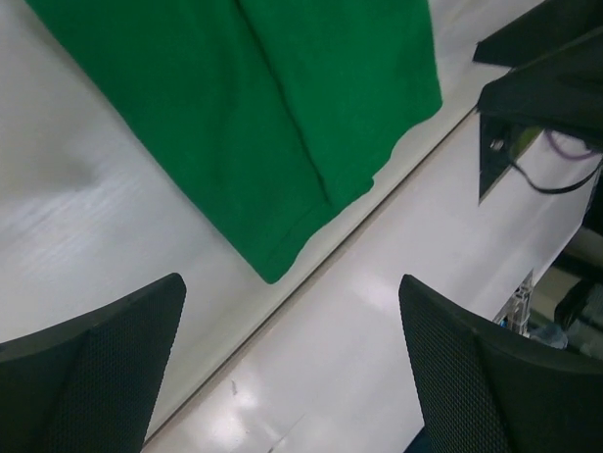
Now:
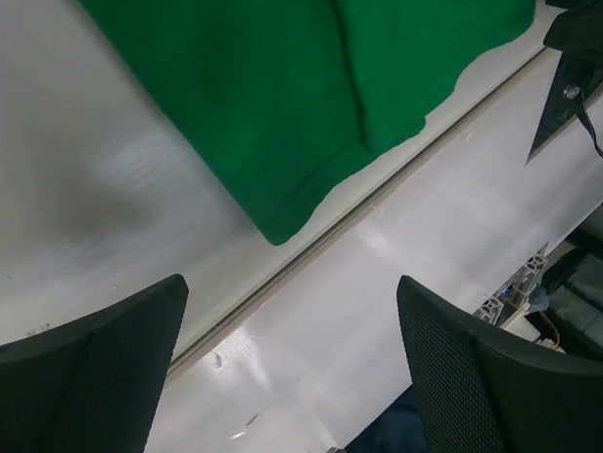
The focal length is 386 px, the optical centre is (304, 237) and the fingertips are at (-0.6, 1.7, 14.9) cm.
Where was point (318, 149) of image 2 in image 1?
[294, 209]
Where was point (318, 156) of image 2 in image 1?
[295, 214]
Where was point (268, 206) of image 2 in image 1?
[263, 253]
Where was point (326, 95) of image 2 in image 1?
[294, 172]
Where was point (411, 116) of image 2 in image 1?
[359, 179]
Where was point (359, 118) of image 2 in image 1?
[321, 184]
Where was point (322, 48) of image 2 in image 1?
[286, 142]
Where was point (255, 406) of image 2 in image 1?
[270, 439]
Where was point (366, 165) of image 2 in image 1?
[333, 218]
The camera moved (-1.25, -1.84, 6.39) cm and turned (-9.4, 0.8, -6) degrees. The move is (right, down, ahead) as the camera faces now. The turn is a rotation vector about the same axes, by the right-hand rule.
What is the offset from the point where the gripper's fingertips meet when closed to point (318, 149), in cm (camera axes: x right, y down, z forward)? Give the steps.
Same point in image 1: (294, 209)
Lens distortion: small
Corrected for the turn = (294, 209) rotated by (9.4, -0.8, 6) degrees = (295, 143)
Disparity in x = 295 − 318 = -23 px
Pixels from centre = 295 − 304 = -9 px
Depth = (focal length × move right − pixels from centre × move ahead) ÷ disparity = (386 × (-1.25) − (-9) × 6.39) ÷ (-23) = (-482.5 − (-57.51)) ÷ (-23) = -424.99 ÷ (-23) = 18.5 cm
Right of the camera = (x − centre x) × depth ÷ focal length = (318 − 304) × 18.5 ÷ 386 = 0.7 cm
Down from the camera = (y − centre y) × depth ÷ focal length = (149 − 237) × 18.5 ÷ 386 = -4.2 cm
From the fingertips = (right, down, depth) − fingertips = (0.7, -4.2, 18.5) − (-0.6, 1.7, 14.9) = (1.3, -5.9, 3.6) cm
Would closing now pinch that exact spot? no
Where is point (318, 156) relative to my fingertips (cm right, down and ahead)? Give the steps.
Same point in image 1: (295, 214)
Lens distortion: small
Corrected for the turn = (295, 214) rotated by (9.4, -0.8, 6) degrees = (295, 148)
Disparity in x = 295 − 318 = -23 px
Pixels from centre = 295 − 304 = -9 px
Depth = (focal length × move right − pixels from centre × move ahead) ÷ disparity = (386 × (-1.25) − (-9) × 6.39) ÷ (-23) = (-482.5 − (-57.51)) ÷ (-23) = -424.99 ÷ (-23) = 18.5 cm
Right of the camera = (x − centre x) × depth ÷ focal length = (318 − 304) × 18.5 ÷ 386 = 0.7 cm
Down from the camera = (y − centre y) × depth ÷ focal length = (156 − 237) × 18.5 ÷ 386 = -3.9 cm
From the fingertips = (right, down, depth) − fingertips = (0.7, -3.9, 18.5) − (-0.6, 1.7, 14.9) = (1.3, -5.6, 3.6) cm
Would closing now pinch that exact spot? no
